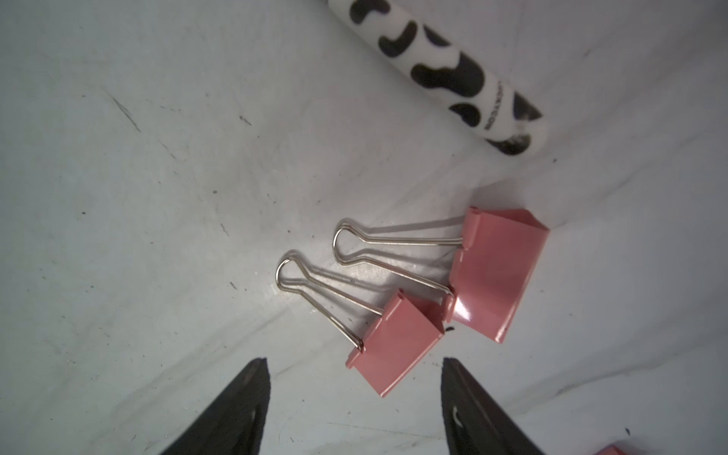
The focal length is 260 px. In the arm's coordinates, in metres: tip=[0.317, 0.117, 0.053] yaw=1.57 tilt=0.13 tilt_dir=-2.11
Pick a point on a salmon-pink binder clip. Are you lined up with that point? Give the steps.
Salmon-pink binder clip: at (405, 332)
Spot straight below the gripper: (365, 309)
Error right in the image: about 0.019 m
Error up in the image: about -0.002 m
Image right, in the arm's axes = (cos(yaw), sin(yaw)) = (cos(1.57), sin(1.57)) = (0.001, 1.000)
Image up, in the arm's axes = (-sin(yaw), cos(yaw)) = (-1.000, 0.001)
Move = error right * image right + error up * image up = 0.019 * (0.001, 1.000) + (-0.002) * (-1.000, 0.001) = (0.002, 0.019) m
Target = tip + move = (0.317, 0.117) + (0.002, 0.019) = (0.319, 0.136) m
Distance to move = sqrt(0.002^2 + 0.019^2) = 0.019 m
Lined up (within 0.02 m)? 0.019 < 0.02, so yes
